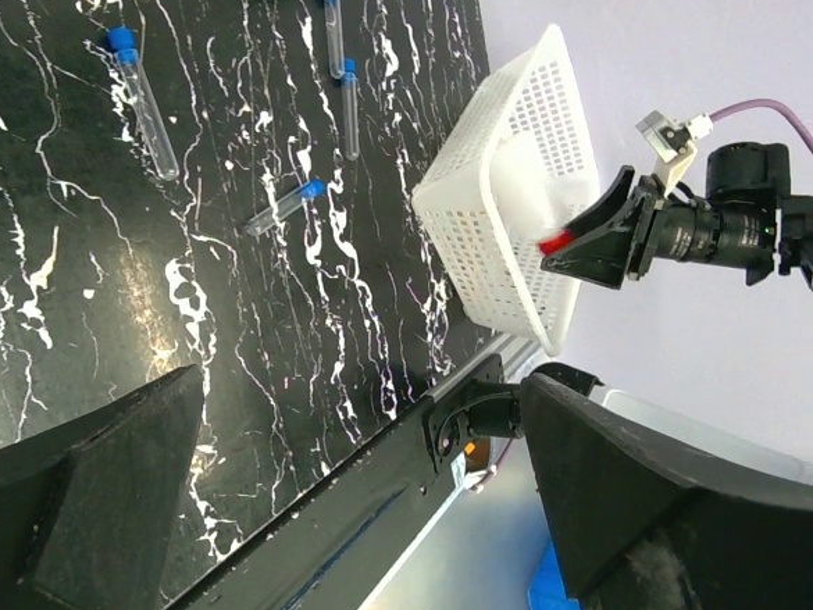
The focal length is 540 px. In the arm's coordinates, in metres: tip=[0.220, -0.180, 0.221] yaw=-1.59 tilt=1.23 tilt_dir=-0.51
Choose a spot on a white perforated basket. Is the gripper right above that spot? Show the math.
White perforated basket: pixel (505, 291)
Going straight down, the gripper lands at: (33, 371)
Error right in the picture ~ 0.415 m
Error up in the picture ~ 0.090 m
Picture right, in the arm's axes = (cos(yaw), sin(yaw)) = (cos(-1.59), sin(-1.59)) = (-0.019, -1.000)
Picture up, in the arm's axes = (-sin(yaw), cos(yaw)) = (1.000, -0.019)
Move = error right * picture right + error up * picture up = 0.415 * (-0.019, -1.000) + 0.090 * (1.000, -0.019) = (0.082, -0.417) m
Target = tip + move = (0.220, -0.180) + (0.082, -0.417) = (0.302, -0.597) m
Distance to move = sqrt(0.082**2 + (-0.417)**2) = 0.425 m
Lined up (within 0.02 m)? 0.425 >= 0.02, so no
